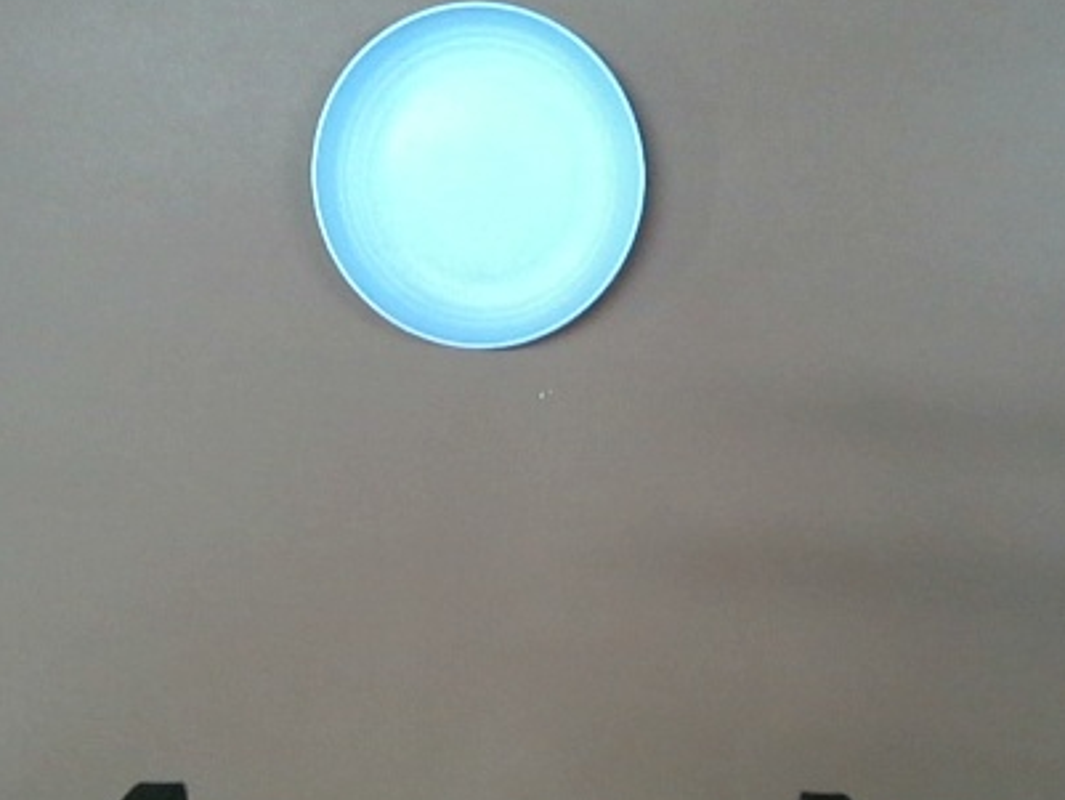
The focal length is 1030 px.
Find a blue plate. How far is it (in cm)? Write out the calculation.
Pixel: (476, 144)
Opposite edges: (478, 3), (478, 346)
Size in the image = 346 - 3 = 343 px
True size ≈ 20.0 cm
Distance = focal length · true size / size in the image = 1030 · 20.0 / 343 = 60.1 cm
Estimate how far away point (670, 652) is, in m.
0.699
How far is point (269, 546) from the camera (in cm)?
70.1
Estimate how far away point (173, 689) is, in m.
0.732
